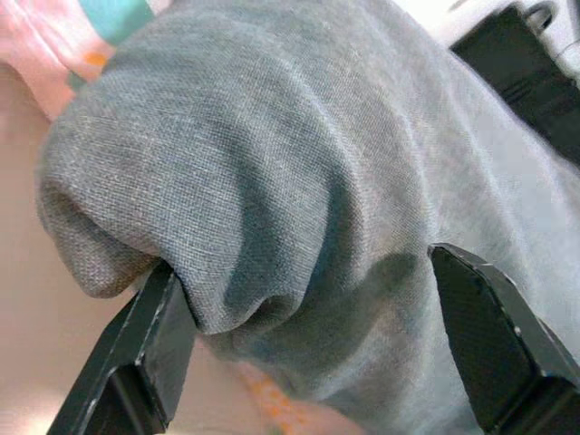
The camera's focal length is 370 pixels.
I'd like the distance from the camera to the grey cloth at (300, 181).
9.7 cm
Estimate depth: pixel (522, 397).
7.1 cm
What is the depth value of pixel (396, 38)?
14.5 cm
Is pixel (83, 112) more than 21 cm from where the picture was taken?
no
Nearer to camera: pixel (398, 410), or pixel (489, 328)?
pixel (489, 328)
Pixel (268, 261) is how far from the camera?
9.5 cm
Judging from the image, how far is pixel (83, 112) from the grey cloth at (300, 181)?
5.4 cm
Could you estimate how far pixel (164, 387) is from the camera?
7.6 cm
